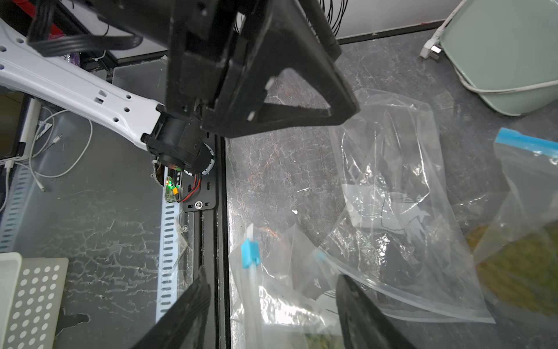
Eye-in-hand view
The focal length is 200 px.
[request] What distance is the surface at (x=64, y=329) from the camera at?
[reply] Looks like 35.8 centimetres.
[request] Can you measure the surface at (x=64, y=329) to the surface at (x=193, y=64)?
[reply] Estimated: 54.7 centimetres.
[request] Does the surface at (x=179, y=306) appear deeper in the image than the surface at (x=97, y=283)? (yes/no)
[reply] No
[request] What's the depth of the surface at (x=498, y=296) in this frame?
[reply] Around 28.2 centimetres.
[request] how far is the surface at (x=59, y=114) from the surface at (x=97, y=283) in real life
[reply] Approximately 41.7 centimetres.
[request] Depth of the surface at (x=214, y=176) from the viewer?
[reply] Looks like 40.3 centimetres.
